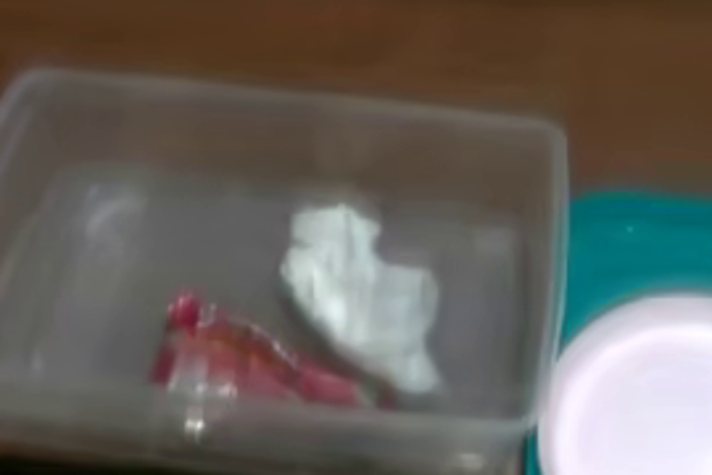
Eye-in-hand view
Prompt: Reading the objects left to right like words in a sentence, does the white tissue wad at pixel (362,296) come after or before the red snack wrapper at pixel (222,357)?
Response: after

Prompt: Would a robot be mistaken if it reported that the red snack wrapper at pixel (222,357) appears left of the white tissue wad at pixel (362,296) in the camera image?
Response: no

